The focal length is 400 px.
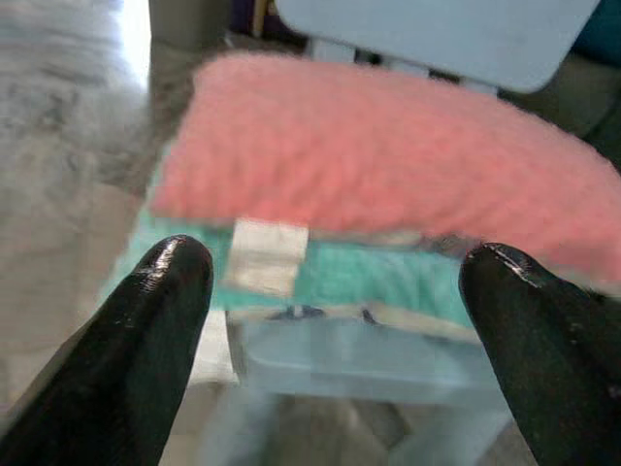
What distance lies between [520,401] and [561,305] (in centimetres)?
2.2

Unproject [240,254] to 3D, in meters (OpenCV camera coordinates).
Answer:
(-0.043, 0.013, 0.233)

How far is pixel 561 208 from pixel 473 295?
0.804 feet

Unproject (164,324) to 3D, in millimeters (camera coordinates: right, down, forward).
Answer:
(-27, 17, 71)

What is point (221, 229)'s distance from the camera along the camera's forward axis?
0.234 meters

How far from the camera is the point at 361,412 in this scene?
0.646 meters

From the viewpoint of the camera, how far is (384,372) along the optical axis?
1.075 feet

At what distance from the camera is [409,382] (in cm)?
33.4

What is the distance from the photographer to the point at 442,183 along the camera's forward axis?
0.916 ft

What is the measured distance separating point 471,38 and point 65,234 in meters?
0.811

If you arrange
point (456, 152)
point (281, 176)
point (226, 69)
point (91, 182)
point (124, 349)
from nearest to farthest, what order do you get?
1. point (124, 349)
2. point (281, 176)
3. point (456, 152)
4. point (226, 69)
5. point (91, 182)

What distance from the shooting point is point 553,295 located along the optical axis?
7.3 centimetres

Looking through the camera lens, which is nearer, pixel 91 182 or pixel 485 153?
pixel 485 153

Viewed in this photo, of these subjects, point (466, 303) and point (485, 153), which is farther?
point (485, 153)

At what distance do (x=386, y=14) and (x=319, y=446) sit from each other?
580 millimetres

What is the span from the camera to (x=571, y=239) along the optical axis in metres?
0.283

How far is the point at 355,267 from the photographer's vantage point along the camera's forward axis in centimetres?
26.5

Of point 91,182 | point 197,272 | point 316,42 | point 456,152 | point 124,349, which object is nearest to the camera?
point 124,349

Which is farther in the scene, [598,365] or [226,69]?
[226,69]

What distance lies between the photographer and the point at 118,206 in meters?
0.874

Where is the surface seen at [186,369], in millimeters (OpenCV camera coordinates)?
(-27, 30, 86)

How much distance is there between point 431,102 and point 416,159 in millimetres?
100

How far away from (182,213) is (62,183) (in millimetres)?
821
